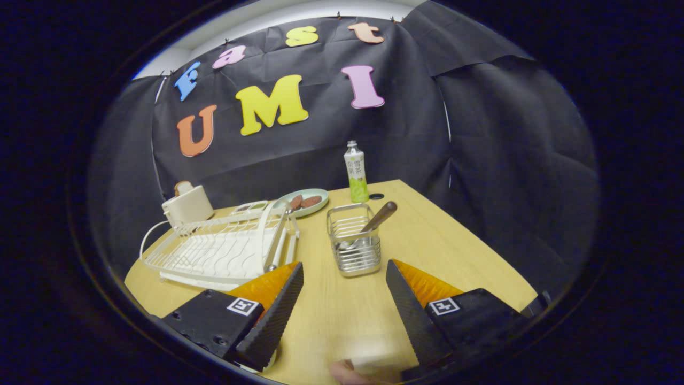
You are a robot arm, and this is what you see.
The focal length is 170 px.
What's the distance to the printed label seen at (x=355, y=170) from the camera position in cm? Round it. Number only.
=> 48
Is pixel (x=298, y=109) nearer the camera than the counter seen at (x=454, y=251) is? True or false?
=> false
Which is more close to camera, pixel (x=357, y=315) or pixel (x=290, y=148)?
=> pixel (x=357, y=315)
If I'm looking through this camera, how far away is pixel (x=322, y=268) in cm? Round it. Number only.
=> 27
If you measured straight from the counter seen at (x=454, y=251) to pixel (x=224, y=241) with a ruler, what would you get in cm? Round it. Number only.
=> 53
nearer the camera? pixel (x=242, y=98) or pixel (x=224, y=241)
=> pixel (x=224, y=241)
